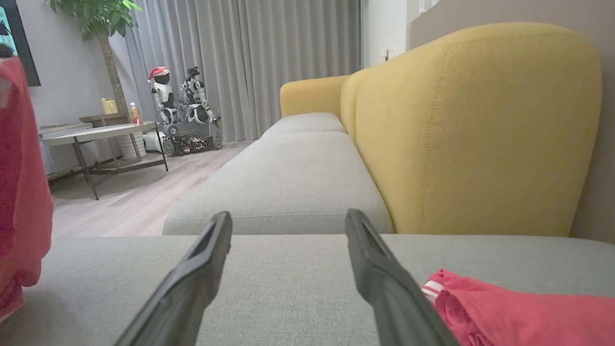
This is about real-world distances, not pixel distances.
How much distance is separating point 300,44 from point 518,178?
346.4 cm

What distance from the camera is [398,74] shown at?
69.4 cm

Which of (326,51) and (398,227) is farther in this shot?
(326,51)

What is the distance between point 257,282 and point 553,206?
1.805 ft

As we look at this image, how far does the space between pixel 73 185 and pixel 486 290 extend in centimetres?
301.1

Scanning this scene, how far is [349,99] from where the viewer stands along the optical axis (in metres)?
1.781

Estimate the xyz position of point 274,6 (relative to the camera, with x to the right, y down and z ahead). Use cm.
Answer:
(-40.0, -197.6, 347.7)

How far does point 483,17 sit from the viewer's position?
3.000ft

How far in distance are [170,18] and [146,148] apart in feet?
5.411

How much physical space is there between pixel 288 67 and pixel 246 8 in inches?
32.82

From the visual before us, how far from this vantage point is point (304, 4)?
11.368 feet

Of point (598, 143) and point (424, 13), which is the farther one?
point (424, 13)

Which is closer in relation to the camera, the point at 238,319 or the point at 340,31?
the point at 238,319

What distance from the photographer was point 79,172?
2570mm

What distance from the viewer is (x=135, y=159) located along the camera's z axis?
3055mm

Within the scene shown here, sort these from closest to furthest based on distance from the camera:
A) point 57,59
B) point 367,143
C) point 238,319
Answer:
point 238,319 → point 367,143 → point 57,59

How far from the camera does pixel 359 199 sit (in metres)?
0.677

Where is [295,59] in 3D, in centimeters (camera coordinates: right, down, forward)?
(-15.6, -139.7, 362.0)

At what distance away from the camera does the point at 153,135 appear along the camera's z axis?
3327 millimetres

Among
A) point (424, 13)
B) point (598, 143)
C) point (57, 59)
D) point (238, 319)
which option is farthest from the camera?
point (57, 59)

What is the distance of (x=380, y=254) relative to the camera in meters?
0.085

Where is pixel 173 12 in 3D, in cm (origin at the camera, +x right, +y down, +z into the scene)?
(-166.1, -198.8, 350.9)

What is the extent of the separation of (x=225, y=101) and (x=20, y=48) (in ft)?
6.802
